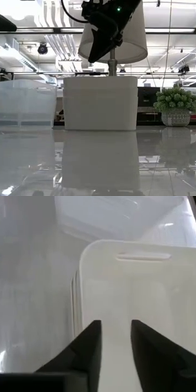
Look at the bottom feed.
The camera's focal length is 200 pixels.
the top white basket seen at (x=147, y=291) camera depth (m) ... 0.276
measured depth of the point at (x=103, y=386) (m) ... 0.246
the point at (x=35, y=260) camera distance (m) ... 0.286
the point at (x=64, y=366)/the point at (x=111, y=390) farther from lens ... point at (x=111, y=390)
